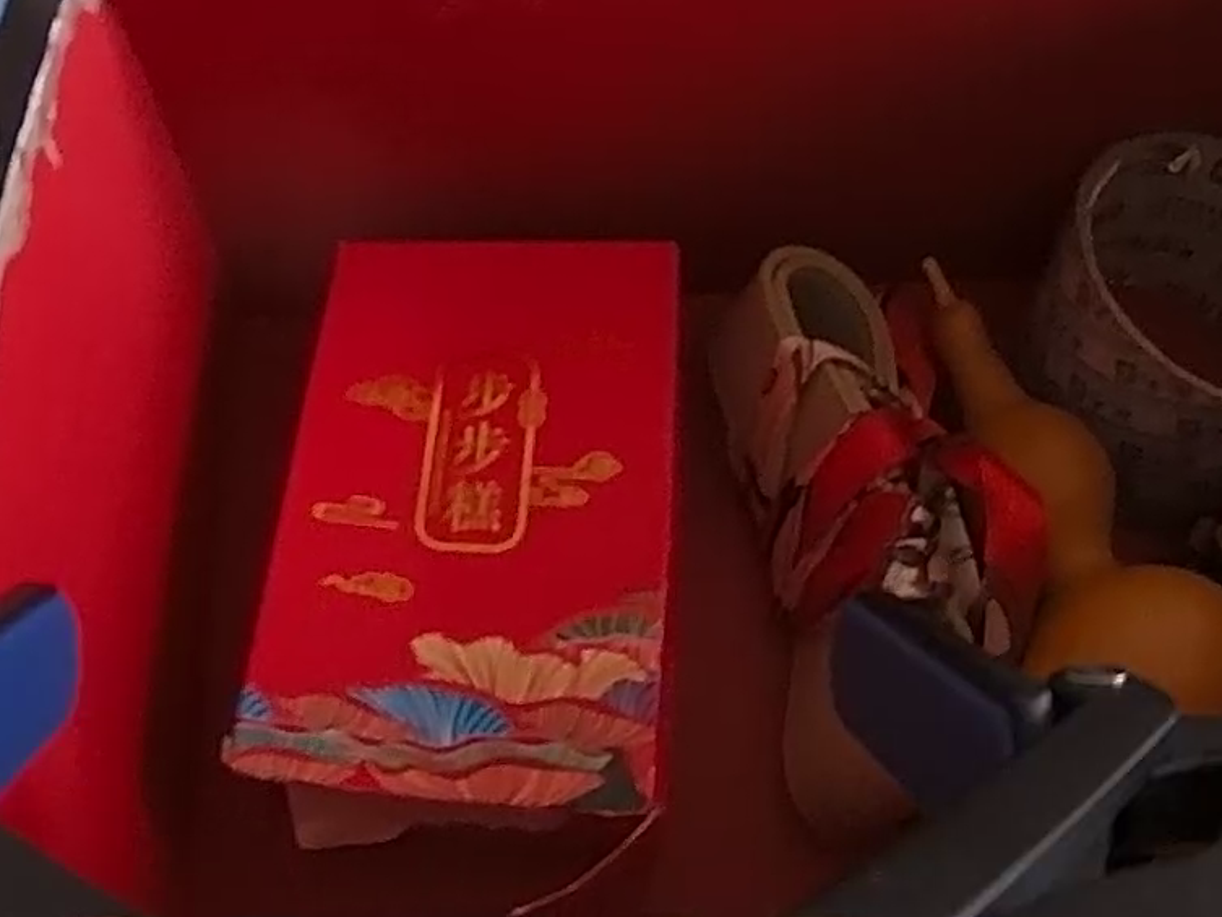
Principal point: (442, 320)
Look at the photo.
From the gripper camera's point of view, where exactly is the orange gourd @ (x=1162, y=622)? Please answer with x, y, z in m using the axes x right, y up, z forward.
(0.137, -0.062, 0.204)

